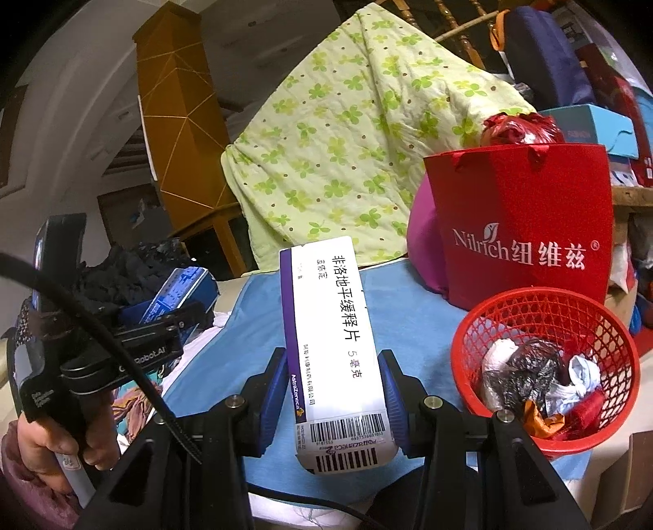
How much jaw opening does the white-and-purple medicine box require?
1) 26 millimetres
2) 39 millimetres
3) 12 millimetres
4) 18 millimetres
2) 39 millimetres
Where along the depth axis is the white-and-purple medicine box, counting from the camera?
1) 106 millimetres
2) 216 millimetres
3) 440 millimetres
1) 106 millimetres
